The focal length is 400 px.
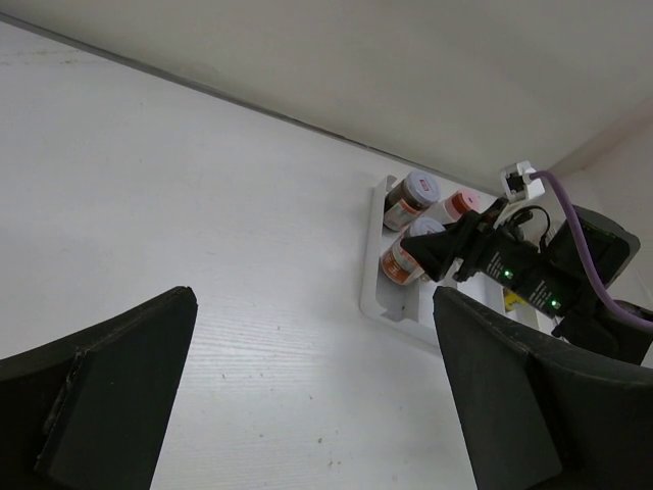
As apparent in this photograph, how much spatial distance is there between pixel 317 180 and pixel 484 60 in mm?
330

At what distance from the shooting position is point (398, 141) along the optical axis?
0.776m

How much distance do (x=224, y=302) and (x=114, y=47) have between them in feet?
1.331

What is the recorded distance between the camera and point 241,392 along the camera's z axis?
0.426 meters

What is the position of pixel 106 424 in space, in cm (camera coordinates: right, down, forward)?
(-5.1, 3.9, 9.0)

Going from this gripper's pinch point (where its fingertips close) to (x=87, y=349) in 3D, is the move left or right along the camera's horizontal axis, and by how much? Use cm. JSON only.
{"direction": "left", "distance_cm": 4.7}

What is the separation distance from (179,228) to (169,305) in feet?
1.241

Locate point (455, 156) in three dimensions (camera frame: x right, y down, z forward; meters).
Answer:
(0.263, -0.196, 0.831)

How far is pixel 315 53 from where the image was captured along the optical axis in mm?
600

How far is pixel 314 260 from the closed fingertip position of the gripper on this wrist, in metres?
0.412

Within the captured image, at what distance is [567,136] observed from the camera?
31.89 inches

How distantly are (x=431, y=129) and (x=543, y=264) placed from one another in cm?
41.3

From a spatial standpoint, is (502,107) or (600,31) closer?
(600,31)

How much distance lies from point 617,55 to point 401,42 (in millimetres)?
373

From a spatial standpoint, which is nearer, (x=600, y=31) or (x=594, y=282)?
(x=594, y=282)

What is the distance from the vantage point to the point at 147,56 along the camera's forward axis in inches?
22.75

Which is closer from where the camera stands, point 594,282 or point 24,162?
point 594,282

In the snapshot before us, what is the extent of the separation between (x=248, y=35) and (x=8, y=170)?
0.349 meters

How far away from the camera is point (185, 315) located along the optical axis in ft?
0.457

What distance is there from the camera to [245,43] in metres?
0.575

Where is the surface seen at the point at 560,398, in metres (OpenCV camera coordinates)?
(0.041, 0.026, 0.071)

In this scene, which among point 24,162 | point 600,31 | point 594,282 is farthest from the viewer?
point 600,31

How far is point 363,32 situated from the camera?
57.6cm

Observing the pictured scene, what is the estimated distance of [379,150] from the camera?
31.02 inches

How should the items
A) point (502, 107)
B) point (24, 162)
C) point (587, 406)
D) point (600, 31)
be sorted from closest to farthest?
point (587, 406)
point (24, 162)
point (600, 31)
point (502, 107)

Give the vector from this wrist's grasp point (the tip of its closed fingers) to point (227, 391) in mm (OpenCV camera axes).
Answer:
(-102, 132, 269)

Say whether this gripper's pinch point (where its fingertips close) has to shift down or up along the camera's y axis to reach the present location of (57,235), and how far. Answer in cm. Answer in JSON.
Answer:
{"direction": "up", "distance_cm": 3.2}
